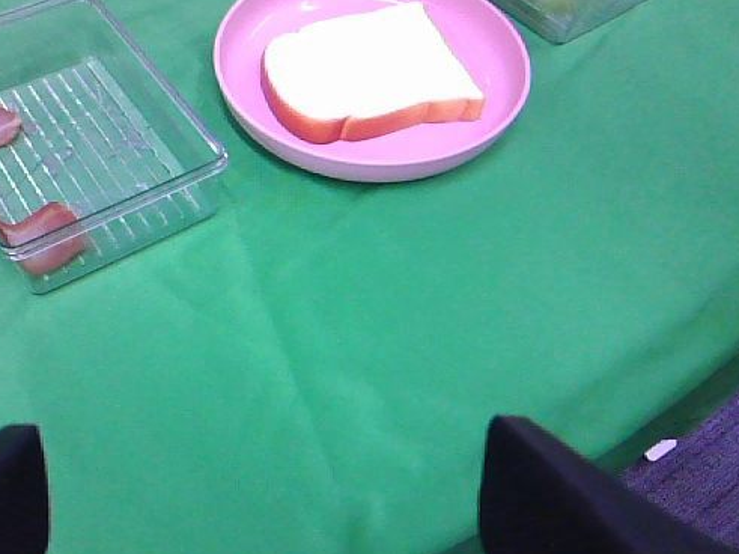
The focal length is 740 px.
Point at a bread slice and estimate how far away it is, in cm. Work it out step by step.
Location: (377, 73)
Endpoints: (265, 92), (456, 58)
Size in pixels = sqrt((456 - 265)^2 + (92 - 58)^2) = 194 px
Physical size ≈ 13.2 cm
Distance = focal length * physical size / size in pixels = 740 * 13.2 / 194 = 50.4 cm
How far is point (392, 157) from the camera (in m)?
0.475
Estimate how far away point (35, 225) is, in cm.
44.1
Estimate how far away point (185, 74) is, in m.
0.528
